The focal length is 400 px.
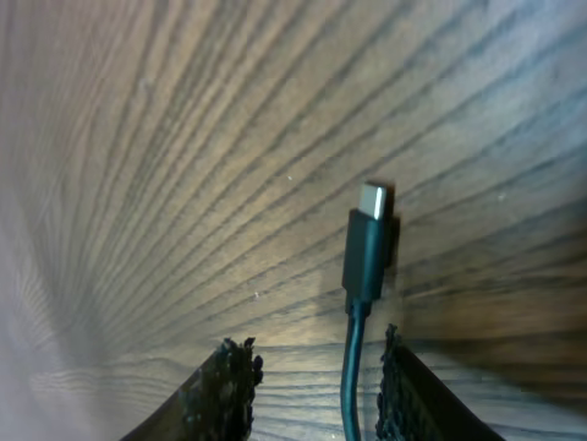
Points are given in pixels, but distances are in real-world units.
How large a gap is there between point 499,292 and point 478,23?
0.054 m

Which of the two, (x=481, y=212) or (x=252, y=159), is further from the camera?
(x=252, y=159)

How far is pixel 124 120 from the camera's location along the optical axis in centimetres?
17.9

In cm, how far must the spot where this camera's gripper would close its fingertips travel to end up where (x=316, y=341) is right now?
3.7

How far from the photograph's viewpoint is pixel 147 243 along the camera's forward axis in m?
0.200

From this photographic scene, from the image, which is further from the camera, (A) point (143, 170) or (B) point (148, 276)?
(B) point (148, 276)

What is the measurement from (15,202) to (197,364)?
0.279 m

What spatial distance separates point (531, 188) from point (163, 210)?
147 mm

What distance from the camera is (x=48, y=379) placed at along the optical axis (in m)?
0.552

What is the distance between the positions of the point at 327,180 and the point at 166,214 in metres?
0.095

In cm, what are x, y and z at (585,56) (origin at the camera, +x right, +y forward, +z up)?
(4.8, 6.1, 2.7)

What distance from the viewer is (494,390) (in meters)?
0.090

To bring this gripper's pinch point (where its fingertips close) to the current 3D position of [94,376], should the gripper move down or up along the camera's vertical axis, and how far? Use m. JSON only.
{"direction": "down", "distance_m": 0.104}

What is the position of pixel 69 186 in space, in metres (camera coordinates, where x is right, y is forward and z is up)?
(-0.140, 0.258, 0.021)

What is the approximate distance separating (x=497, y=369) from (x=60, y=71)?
236 millimetres

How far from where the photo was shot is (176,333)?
208 mm

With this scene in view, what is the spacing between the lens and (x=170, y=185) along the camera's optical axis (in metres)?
0.167

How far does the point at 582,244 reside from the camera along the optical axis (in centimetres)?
6.9

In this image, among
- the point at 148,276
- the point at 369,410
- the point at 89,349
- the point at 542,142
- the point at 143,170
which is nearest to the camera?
the point at 542,142

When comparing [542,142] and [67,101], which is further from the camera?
[67,101]

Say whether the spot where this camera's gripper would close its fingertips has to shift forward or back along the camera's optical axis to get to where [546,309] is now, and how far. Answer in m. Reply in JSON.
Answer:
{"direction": "back", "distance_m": 0.018}

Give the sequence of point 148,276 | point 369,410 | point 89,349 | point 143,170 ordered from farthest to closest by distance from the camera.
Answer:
point 89,349, point 148,276, point 143,170, point 369,410

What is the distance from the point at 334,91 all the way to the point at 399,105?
0.018 metres

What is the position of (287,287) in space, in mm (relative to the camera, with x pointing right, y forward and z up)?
(-2, 133, -22)

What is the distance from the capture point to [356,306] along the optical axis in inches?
3.99

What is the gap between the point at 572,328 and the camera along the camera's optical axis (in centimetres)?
7.4

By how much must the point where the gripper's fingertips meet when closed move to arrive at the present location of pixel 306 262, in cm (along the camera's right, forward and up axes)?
(-0.2, 2.8, 2.1)
